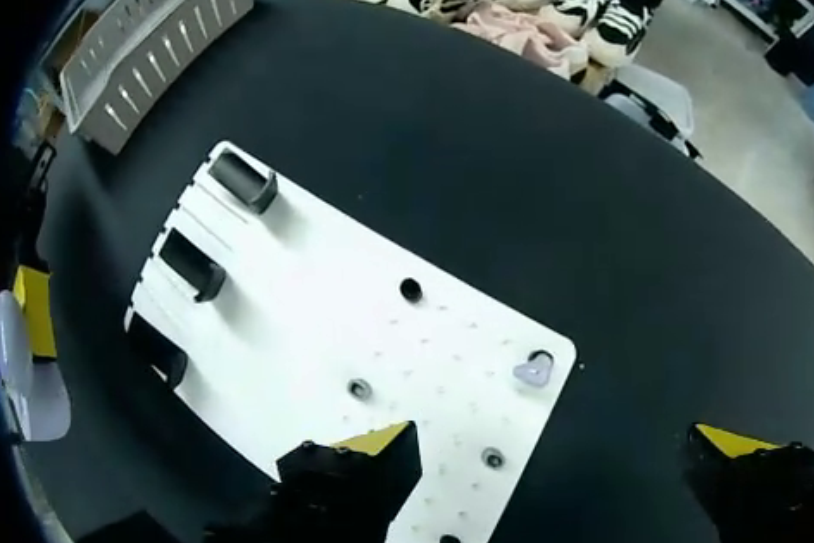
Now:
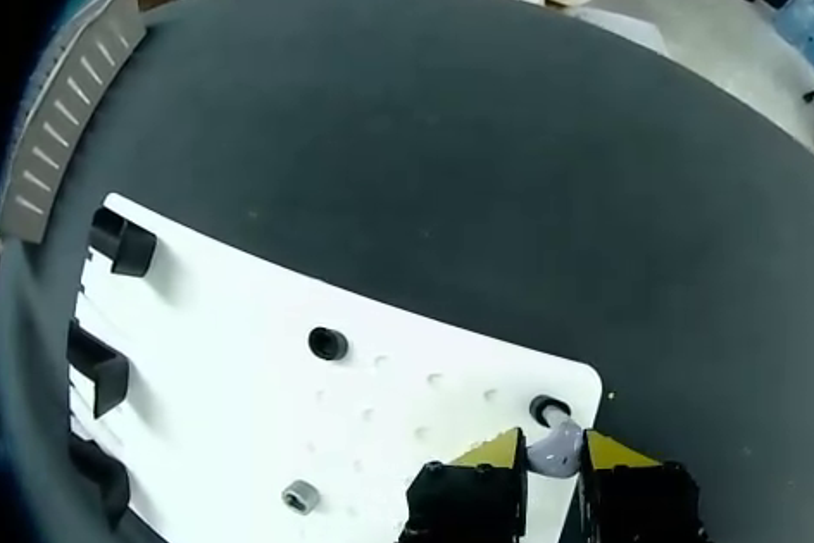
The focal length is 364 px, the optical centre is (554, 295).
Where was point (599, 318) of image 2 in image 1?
[582, 313]
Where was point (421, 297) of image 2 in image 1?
[473, 277]
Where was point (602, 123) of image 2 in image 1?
[609, 187]
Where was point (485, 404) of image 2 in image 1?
[501, 347]
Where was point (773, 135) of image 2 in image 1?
[741, 210]
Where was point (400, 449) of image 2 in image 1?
[438, 368]
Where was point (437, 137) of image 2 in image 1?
[499, 177]
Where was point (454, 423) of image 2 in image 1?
[480, 357]
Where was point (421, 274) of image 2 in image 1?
[476, 263]
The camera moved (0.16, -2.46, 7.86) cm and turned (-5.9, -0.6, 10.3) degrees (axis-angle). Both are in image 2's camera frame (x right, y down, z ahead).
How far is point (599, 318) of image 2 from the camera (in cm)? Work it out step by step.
In image 1: (582, 313)
Lens distortion: small
Without the rotation = (582, 313) rotated by (5.9, 0.6, -10.3) degrees = (585, 270)
Disparity in y = 270 - 318 = -48 px
Pixels from centre = 270 - 295 = -25 px
Depth = (focal length * move down - pixels from centre * move ahead) / disparity = (364 * (-2.46) - (-25) * 7.86) / (-48) = (-895.44 - (-196.5)) / (-48) = -698.94 / (-48) = 14.6 cm
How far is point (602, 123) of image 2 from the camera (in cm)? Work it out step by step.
In image 1: (609, 187)
Lens distortion: too large to triangulate
Depth by eye ~ 16.3 cm
